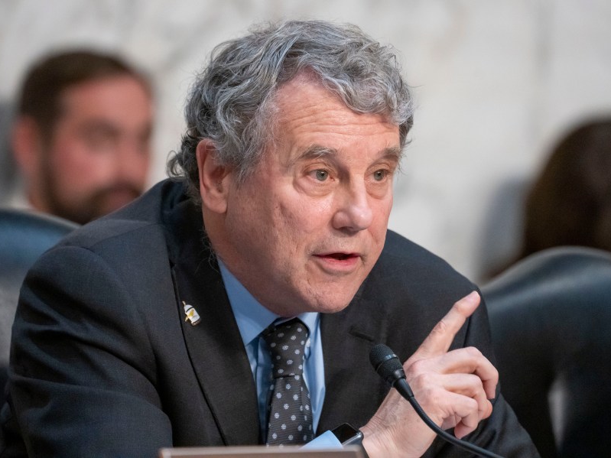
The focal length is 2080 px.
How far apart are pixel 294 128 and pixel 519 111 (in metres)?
4.20

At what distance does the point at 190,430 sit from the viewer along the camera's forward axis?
3833 mm

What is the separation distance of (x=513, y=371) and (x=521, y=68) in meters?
3.43

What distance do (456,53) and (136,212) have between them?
3.69 meters

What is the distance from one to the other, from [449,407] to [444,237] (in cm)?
419

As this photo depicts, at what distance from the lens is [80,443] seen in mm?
3444

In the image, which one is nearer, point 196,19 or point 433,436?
point 433,436

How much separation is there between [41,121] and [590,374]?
9.30 ft

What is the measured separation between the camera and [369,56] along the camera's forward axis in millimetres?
3992

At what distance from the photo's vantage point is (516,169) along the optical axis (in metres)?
7.96

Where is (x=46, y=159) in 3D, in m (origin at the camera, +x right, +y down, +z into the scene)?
(-0.87, -0.23, 7.01)

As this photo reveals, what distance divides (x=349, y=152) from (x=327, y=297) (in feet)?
0.92

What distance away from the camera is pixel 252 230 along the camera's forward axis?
4.00 metres

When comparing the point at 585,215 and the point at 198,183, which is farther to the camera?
the point at 585,215

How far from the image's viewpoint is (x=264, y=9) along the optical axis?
7.47 meters

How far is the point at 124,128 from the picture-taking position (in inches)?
278

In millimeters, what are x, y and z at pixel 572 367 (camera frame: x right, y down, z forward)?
(606, 314, 4713)

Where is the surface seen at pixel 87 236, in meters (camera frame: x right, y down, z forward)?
(-0.42, 0.01, 4.00)

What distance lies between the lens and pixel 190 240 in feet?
14.0

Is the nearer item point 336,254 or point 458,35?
point 336,254

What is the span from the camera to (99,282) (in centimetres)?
378

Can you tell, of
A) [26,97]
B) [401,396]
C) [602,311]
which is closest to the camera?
[401,396]

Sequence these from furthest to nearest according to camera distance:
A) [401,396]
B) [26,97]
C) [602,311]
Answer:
1. [26,97]
2. [602,311]
3. [401,396]
